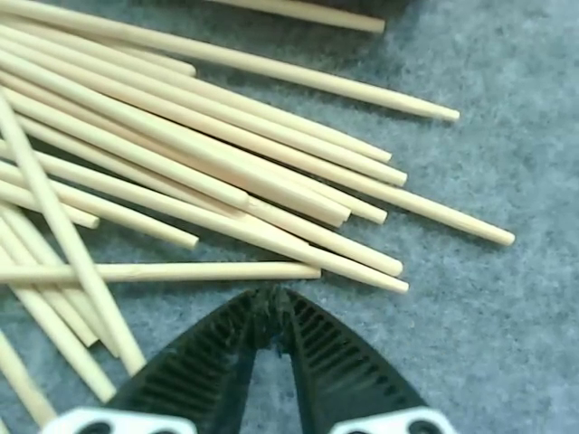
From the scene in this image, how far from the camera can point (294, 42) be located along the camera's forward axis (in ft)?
0.488

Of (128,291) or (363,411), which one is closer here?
(363,411)

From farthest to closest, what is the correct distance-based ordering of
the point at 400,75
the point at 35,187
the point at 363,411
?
the point at 400,75, the point at 35,187, the point at 363,411

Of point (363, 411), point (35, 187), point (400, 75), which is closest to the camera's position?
point (363, 411)

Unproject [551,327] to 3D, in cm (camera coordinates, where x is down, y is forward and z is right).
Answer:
(3.7, 13.7, 8.4)

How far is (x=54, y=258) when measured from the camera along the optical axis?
13.0cm

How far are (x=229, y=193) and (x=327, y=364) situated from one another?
6.4cm

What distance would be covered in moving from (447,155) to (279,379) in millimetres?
95

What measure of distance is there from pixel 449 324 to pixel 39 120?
0.490 feet

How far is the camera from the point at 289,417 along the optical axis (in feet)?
0.425

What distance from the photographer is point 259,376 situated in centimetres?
13.1

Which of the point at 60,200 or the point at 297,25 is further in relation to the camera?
the point at 297,25

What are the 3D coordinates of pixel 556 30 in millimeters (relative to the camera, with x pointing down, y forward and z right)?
(-71, 154, 97)

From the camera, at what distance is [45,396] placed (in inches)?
4.95

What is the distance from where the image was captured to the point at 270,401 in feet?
0.428

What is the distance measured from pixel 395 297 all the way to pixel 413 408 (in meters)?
0.062

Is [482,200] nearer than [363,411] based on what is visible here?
No

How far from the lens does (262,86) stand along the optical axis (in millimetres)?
146

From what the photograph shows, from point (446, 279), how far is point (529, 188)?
4.5 cm

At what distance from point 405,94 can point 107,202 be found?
0.108m

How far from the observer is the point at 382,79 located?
148 millimetres

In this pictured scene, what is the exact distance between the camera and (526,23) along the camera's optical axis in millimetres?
154

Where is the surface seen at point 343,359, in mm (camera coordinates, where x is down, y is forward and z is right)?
(32, 91, 10)
